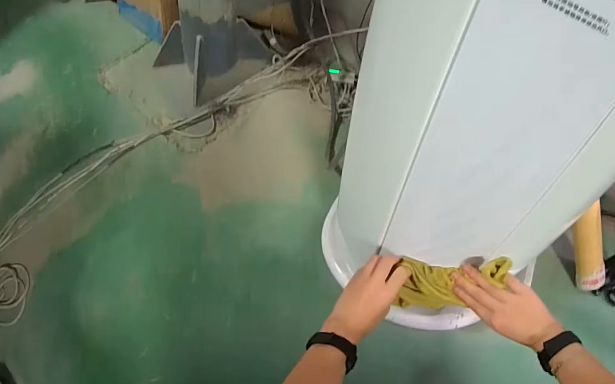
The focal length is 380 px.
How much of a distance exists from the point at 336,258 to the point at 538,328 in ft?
1.43

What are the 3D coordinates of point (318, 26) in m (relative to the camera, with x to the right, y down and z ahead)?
(0.010, -0.442, 0.976)

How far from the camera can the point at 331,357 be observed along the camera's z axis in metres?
0.41

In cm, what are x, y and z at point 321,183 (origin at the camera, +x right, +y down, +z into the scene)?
(3.2, -2.0, 86.0)

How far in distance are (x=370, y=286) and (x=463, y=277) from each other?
5.01 inches

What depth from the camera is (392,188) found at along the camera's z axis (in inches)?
17.74

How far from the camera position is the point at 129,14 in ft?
3.99

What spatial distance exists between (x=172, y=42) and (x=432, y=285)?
37.99 inches

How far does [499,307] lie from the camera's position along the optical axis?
43.5cm

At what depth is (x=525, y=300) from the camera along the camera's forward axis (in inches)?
16.71

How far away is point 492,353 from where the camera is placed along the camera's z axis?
67.7cm

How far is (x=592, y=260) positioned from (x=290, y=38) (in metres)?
0.99

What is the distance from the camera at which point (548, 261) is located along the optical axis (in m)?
0.78

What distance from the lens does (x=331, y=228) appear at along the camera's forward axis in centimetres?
79.4

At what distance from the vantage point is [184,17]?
913 mm

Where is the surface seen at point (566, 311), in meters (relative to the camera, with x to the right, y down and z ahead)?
(0.556, 0.296, 0.693)
